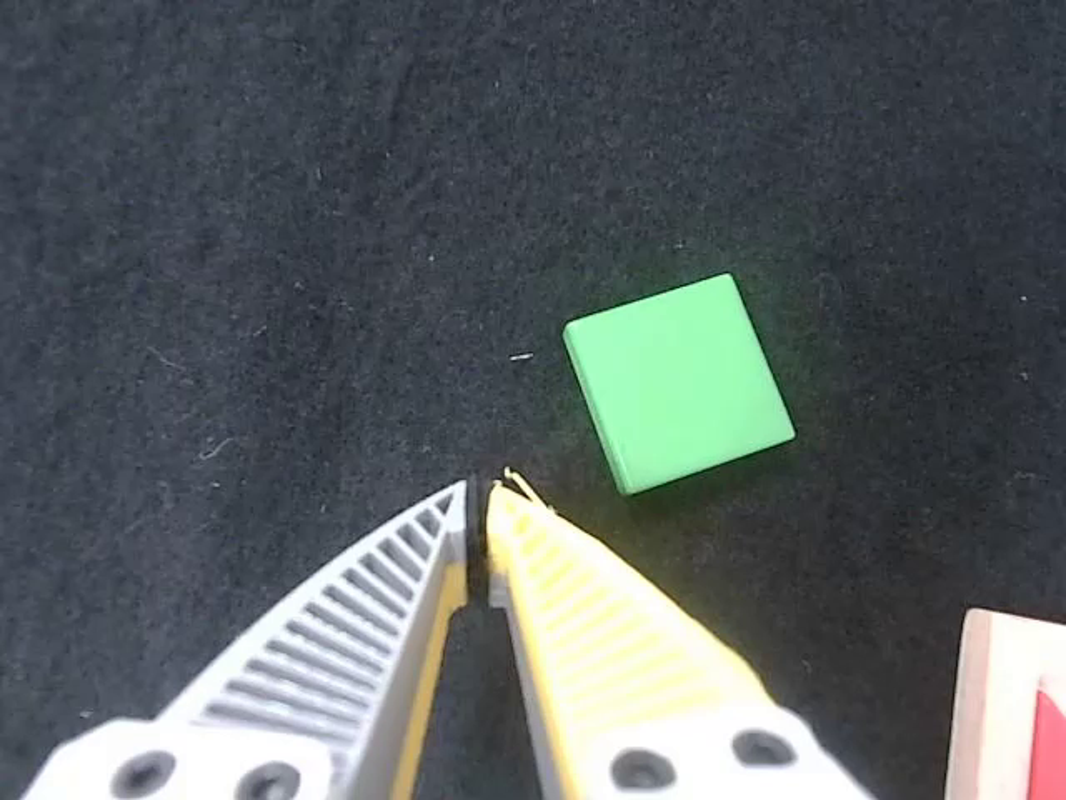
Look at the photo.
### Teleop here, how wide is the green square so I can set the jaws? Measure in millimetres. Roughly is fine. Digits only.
35

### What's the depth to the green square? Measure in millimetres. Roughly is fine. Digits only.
145

